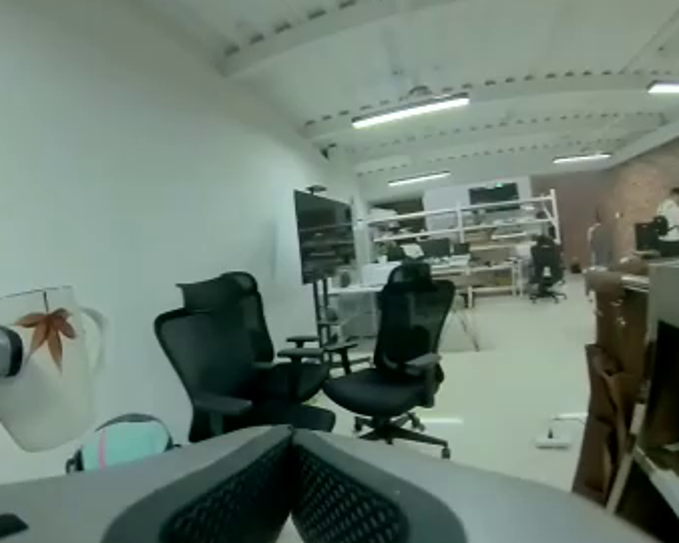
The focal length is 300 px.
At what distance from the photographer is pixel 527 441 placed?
1.501 meters

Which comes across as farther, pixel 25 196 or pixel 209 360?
pixel 209 360

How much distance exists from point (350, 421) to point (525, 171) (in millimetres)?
4715

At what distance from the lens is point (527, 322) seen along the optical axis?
3.577 m

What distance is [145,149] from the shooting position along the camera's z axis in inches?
52.66

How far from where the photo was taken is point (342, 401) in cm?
147.0

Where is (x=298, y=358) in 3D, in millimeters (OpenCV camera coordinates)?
(-207, 451, 1507)

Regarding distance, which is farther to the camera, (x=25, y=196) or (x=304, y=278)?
(x=304, y=278)

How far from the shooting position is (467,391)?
2213 millimetres

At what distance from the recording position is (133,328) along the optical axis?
119.7 cm

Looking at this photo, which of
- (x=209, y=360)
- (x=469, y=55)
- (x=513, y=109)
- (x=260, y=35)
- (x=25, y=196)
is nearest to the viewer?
(x=25, y=196)

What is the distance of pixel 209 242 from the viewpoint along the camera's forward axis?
1.805m

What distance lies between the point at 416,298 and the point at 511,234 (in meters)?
3.894

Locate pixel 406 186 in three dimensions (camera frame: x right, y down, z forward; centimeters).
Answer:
(111.2, -139.2, 489.2)

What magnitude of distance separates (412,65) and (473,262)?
3335mm

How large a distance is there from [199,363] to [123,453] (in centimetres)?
50.9

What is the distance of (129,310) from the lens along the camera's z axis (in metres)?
1.184

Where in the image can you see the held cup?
(43, 363)
